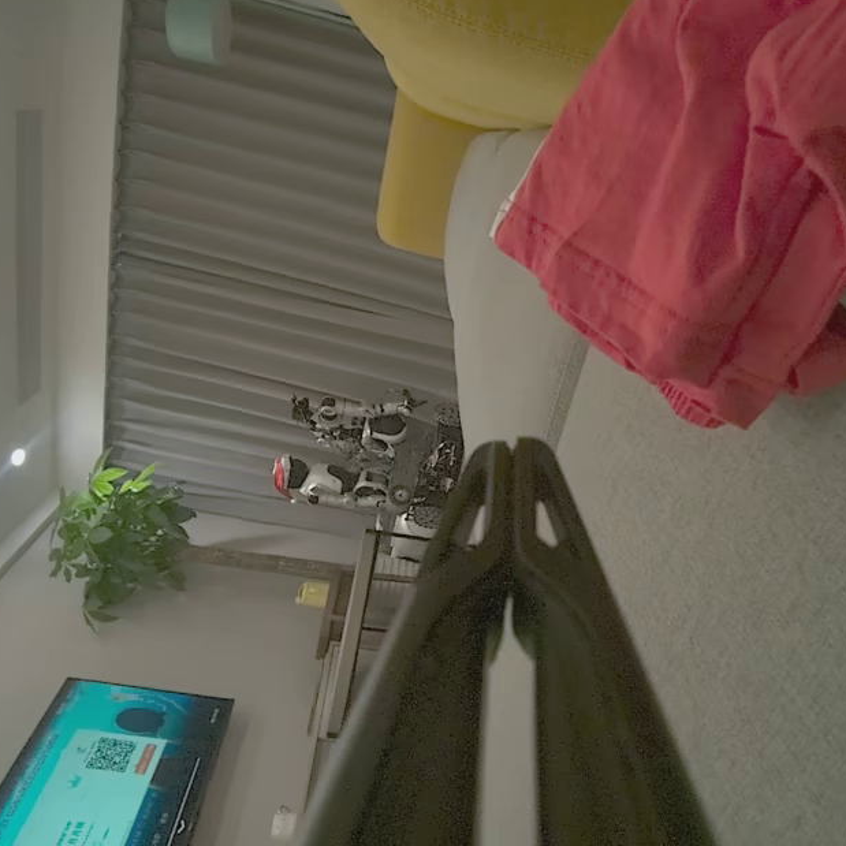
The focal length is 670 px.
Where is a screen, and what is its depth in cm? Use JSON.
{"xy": [38, 790], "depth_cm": 243.6}
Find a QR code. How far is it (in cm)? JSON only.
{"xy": [110, 753], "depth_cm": 263.3}
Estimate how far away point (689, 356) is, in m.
0.181
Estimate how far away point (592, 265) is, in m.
0.224
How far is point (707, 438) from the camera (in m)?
0.263
